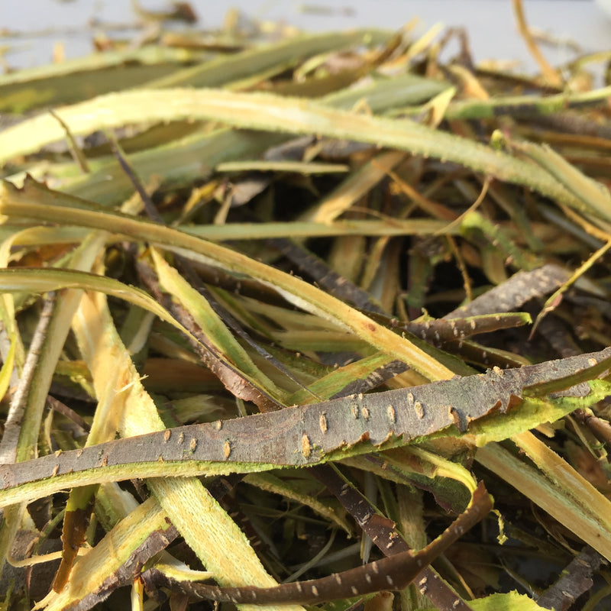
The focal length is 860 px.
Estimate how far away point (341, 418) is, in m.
0.221
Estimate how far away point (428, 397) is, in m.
0.220
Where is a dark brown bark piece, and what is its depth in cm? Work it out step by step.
Position in the image: (346, 579)
Endpoints: (160, 581), (490, 508)
Size in the image = sqrt((490 - 160)^2 + (581 - 508)^2) = 338 px
Actual size: about 8.0 cm
Distance = focal length * actual size / size in the image = 860 * 8.0 / 338 = 20.4 cm
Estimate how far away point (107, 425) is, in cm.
24.8
